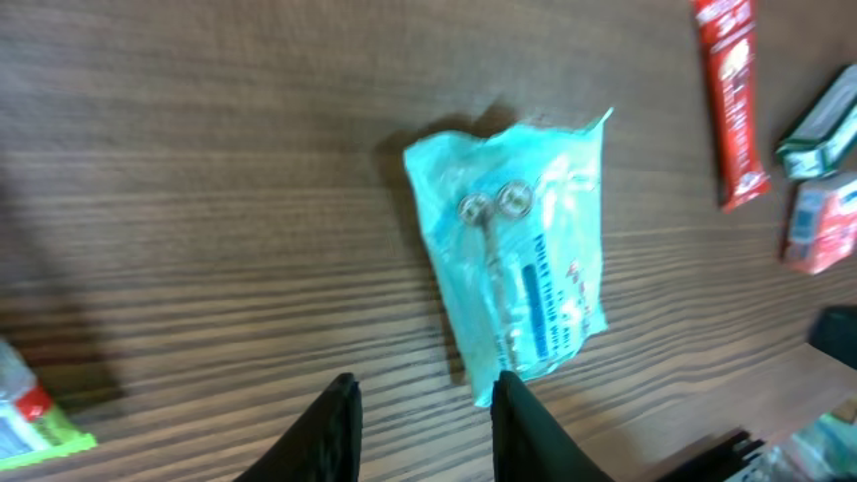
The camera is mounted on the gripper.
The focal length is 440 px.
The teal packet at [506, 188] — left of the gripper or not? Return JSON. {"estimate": false}
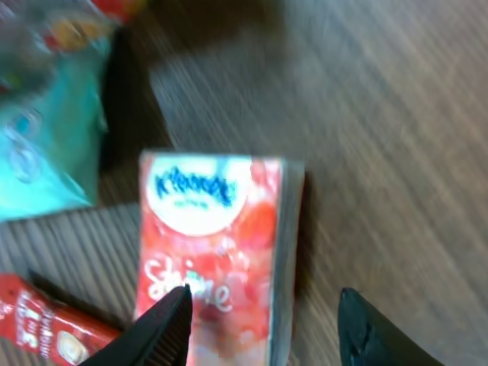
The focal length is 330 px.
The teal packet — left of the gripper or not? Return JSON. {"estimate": true}
